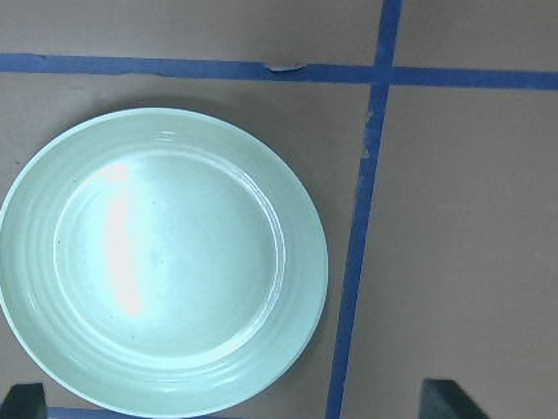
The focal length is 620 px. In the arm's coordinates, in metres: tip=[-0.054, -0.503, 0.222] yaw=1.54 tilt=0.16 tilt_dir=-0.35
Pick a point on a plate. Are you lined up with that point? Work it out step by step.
Plate: pixel (161, 262)
Going straight down, the gripper lands at: (233, 183)
Error right in the picture ~ -0.043 m
Error up in the picture ~ -0.050 m
Picture right, in the arm's axes = (cos(yaw), sin(yaw)) = (cos(1.54), sin(1.54)) = (0.031, 1.000)
Picture up, in the arm's axes = (-sin(yaw), cos(yaw)) = (-1.000, 0.031)
Move = error right * picture right + error up * picture up = -0.043 * (0.031, 1.000) + (-0.050) * (-1.000, 0.031) = (0.049, -0.045) m
Goal = tip + move = (-0.054, -0.503) + (0.049, -0.045) = (-0.005, -0.548) m
Length of the move = sqrt(0.049**2 + (-0.045)**2) = 0.067 m
Lined up (within 0.02 m)? 0.067 >= 0.02, so no
